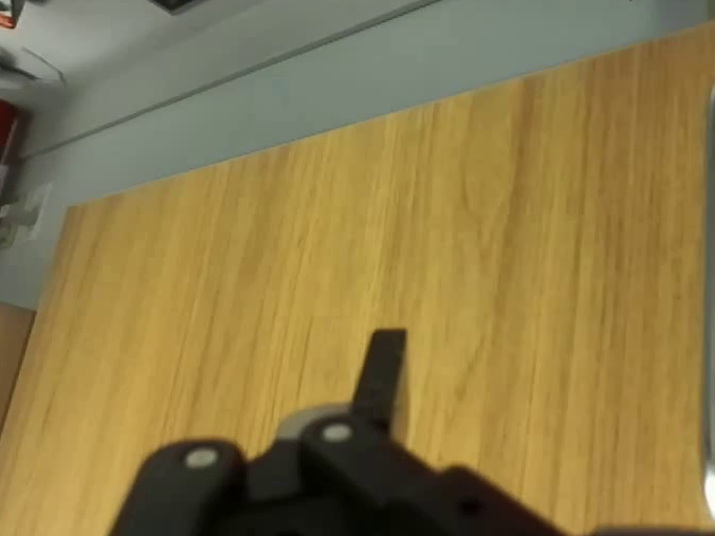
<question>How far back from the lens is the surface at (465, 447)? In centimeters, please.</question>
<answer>23.6 centimeters.</answer>
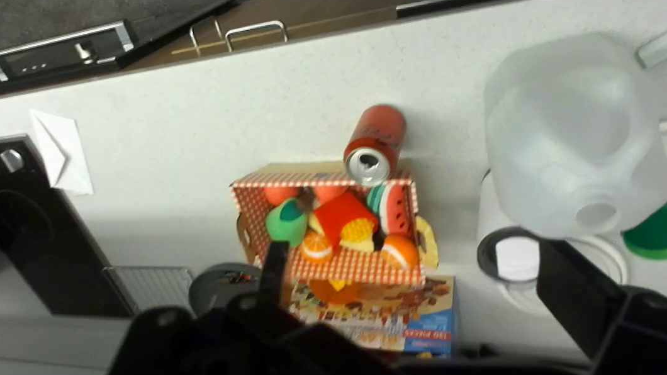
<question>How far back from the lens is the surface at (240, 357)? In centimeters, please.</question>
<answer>11.2 centimeters.</answer>
